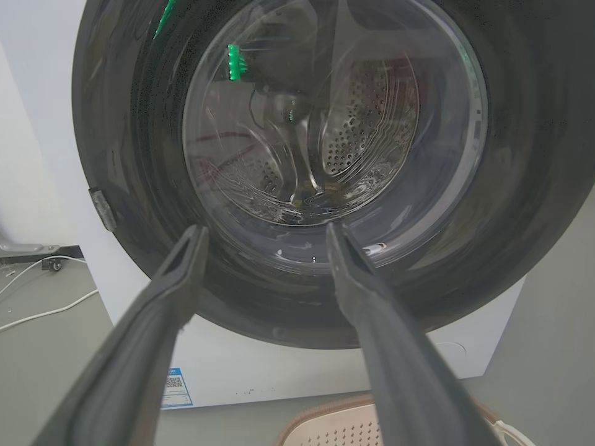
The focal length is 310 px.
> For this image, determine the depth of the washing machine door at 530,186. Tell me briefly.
12.0 inches from the camera.
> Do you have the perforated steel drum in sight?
Yes
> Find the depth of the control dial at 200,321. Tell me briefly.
This image doesn't seem to have a control dial in it.
